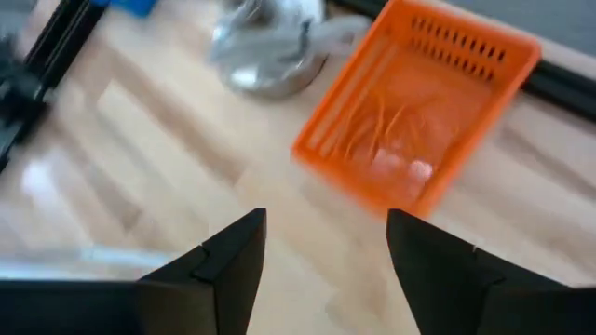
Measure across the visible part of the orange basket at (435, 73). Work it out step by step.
True span ≈ 15.0 cm
Opposite edges: (350, 194), (469, 21)
Span in the image = √((469 − 350)² + (194 − 21)²) = 210 px
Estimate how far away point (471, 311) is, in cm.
6.1
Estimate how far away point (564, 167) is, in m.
0.225
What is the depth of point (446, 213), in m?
0.249
